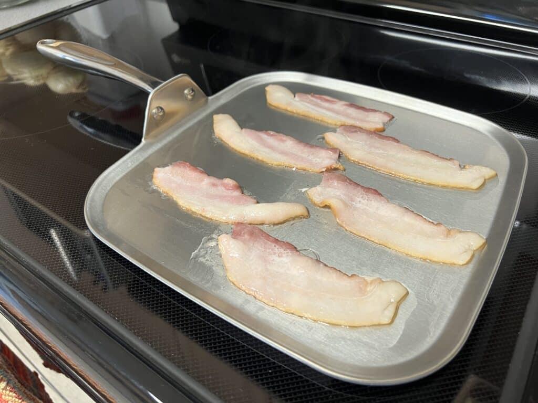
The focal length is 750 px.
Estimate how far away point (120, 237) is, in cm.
61.6
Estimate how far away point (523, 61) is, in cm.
76.5
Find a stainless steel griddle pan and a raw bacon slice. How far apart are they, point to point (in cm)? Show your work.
Stainless steel griddle pan: pixel (320, 235), depth ~ 61.3 cm
Raw bacon slice: pixel (306, 282), depth ~ 56.8 cm
Offset across the image ~ 3.6 cm
Depth offset = 61.3 - 56.8 = 4.5 cm
Straight-line distance = sqrt(offset across the image**2 + depth offset**2) = sqrt(3.6**2 + 4.5**2) = 5.8 cm
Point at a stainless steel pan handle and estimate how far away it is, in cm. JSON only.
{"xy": [95, 63], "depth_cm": 72.9}
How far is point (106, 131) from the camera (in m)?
0.74
